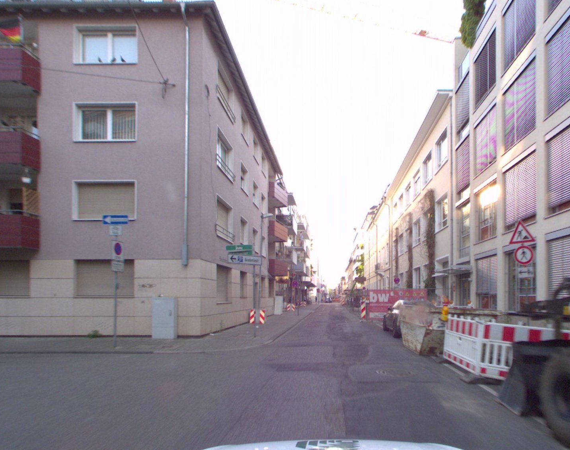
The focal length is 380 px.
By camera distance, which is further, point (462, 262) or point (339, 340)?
point (462, 262)

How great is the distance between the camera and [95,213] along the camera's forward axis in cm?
1491

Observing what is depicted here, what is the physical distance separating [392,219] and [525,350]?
135 feet

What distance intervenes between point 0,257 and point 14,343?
3.38 m

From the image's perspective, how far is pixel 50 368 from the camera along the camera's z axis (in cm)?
846

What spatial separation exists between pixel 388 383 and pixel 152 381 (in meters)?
4.22

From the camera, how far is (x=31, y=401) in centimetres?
581

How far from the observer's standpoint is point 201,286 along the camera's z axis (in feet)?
45.3

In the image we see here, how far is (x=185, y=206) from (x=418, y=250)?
21.7m

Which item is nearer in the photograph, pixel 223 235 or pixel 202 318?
pixel 202 318

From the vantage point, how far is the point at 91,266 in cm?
1460

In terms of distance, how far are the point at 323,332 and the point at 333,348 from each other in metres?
5.15

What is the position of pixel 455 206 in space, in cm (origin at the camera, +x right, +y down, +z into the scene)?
(964, -102, 2116)

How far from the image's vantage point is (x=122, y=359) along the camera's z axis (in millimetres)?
9755

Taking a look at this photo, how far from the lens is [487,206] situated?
57.2 feet

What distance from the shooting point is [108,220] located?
12406 mm

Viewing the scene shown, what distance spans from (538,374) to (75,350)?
1195cm

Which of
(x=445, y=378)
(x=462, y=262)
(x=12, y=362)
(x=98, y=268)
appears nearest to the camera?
(x=445, y=378)

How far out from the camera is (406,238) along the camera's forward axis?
36135mm

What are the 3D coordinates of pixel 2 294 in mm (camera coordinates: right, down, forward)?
(-10145, 2590, 14841)

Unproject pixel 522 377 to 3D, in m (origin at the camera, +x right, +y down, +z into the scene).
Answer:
(2.96, 1.84, 4.27)

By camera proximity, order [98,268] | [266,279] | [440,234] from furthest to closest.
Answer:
[266,279]
[440,234]
[98,268]

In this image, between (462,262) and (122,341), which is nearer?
(122,341)
